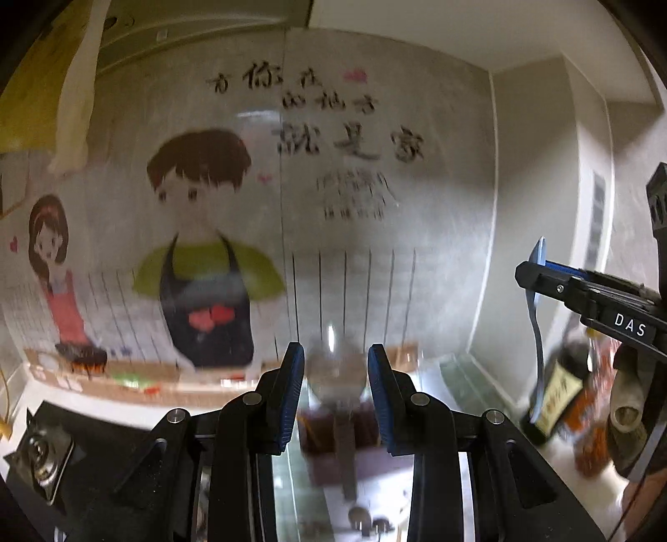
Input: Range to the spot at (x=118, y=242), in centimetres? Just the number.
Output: 31.2
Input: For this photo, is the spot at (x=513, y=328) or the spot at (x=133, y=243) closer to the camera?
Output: spot at (x=133, y=243)
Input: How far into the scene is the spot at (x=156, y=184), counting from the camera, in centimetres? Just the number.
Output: 29.9
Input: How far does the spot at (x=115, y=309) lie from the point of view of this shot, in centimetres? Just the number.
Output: 34.7
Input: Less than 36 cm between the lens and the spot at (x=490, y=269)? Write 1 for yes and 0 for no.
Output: 0
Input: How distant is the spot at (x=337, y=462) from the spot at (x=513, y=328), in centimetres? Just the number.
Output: 38.8
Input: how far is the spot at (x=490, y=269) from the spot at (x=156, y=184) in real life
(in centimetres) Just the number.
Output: 62.4
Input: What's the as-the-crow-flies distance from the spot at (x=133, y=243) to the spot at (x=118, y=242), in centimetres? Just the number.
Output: 3.5
